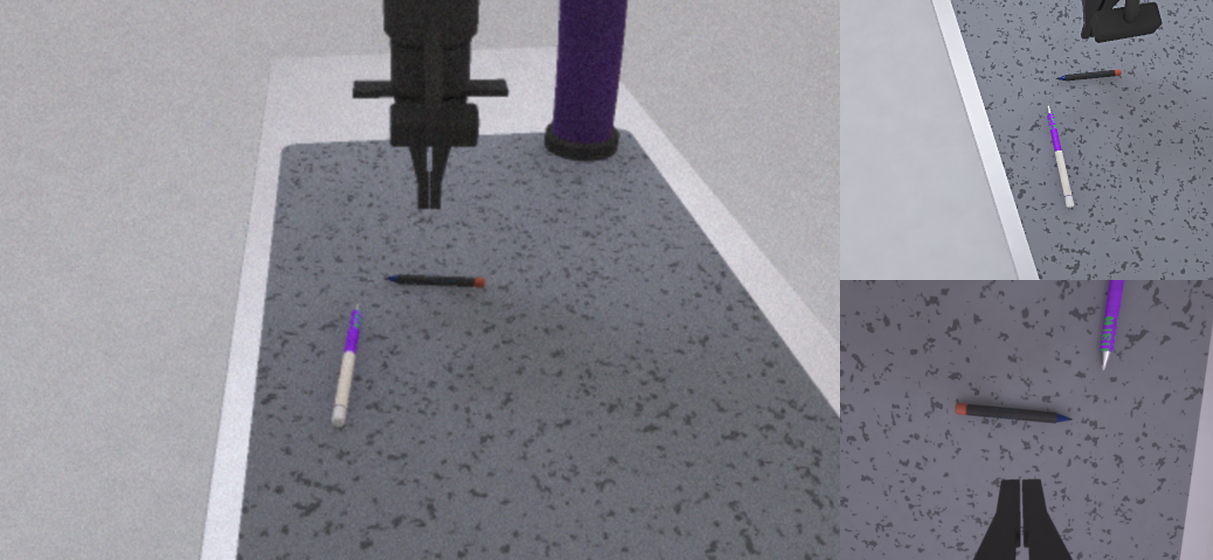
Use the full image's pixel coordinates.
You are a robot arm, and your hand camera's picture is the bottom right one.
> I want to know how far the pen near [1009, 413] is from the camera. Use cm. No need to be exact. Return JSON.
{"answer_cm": 16}
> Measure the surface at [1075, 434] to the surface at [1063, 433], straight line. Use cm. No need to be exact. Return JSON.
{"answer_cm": 1}
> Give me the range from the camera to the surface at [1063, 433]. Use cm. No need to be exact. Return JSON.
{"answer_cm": 18}
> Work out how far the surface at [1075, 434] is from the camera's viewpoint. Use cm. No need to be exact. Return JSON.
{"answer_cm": 18}
